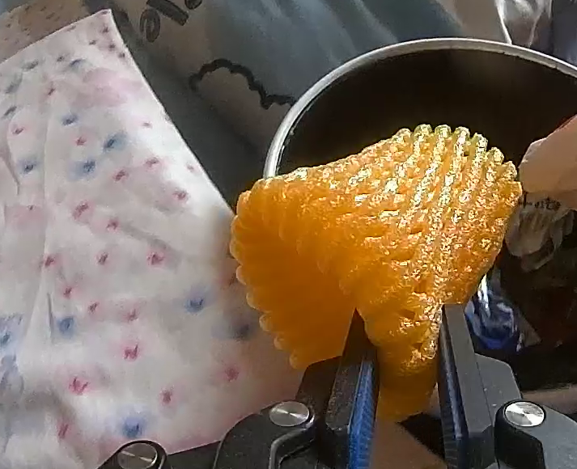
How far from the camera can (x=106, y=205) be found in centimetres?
23.4

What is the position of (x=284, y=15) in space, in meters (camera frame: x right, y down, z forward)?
(-0.008, -0.165, 0.355)

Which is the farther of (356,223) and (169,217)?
(169,217)

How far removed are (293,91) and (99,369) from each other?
240 millimetres

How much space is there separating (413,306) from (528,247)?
19.6 centimetres

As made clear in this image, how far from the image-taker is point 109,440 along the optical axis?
0.17 metres

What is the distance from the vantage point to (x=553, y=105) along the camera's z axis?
0.25m

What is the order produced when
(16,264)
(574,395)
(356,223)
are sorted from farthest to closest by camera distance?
1. (16,264)
2. (574,395)
3. (356,223)

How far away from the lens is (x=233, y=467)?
0.237 feet

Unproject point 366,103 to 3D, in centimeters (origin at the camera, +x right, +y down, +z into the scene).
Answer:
(4.1, -7.0, 25.9)

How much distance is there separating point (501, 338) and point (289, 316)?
14.2cm

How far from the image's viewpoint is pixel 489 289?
0.752 ft

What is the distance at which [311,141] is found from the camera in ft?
0.79

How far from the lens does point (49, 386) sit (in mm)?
183

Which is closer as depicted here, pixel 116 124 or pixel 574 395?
pixel 574 395

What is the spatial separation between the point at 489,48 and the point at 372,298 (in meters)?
0.21

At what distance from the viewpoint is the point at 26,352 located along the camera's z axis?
0.19 meters

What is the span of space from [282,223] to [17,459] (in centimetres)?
15.8

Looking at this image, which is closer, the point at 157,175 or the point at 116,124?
the point at 157,175

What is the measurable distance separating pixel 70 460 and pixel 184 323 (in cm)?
7.4

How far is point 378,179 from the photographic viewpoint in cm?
11.7

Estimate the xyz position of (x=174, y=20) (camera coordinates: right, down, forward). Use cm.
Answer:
(-10.1, -17.1, 37.8)

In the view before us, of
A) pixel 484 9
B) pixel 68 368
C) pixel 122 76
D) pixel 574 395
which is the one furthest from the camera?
pixel 484 9
